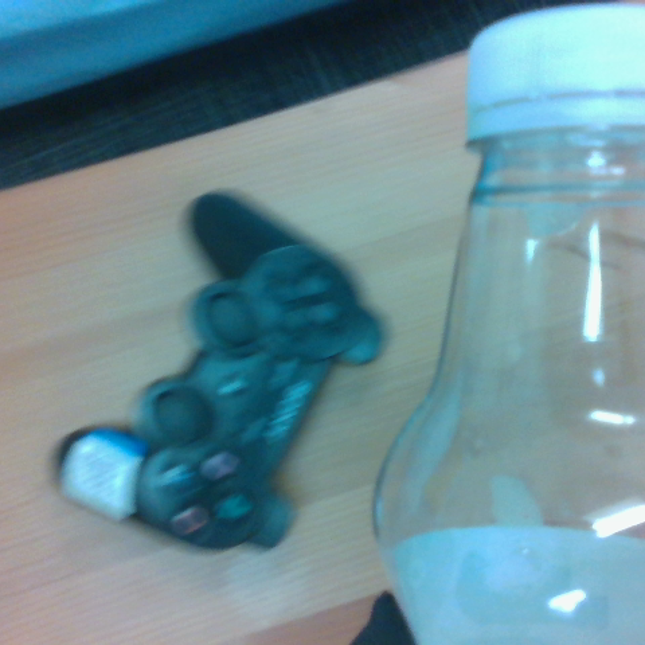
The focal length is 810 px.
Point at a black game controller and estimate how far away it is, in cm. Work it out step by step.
Pixel: (215, 426)
Edges: (154, 526), (307, 244)
Size in the image = √((307 - 154)² + (526 - 244)²) = 321 px
Physical size ≈ 12.1 cm
Distance from the camera = focal length · physical size / size in the image = 810 · 12.1 / 321 = 30.5 cm
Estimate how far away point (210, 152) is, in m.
0.355
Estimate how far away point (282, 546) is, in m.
0.335
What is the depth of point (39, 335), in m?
0.341
